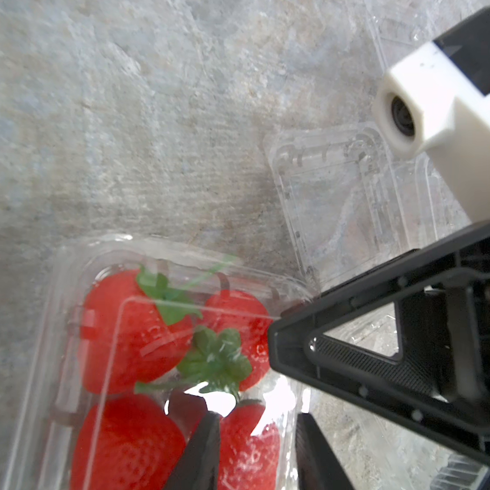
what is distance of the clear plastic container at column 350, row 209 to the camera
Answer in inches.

7.9 inches

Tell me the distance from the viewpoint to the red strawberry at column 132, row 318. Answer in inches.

3.9 inches

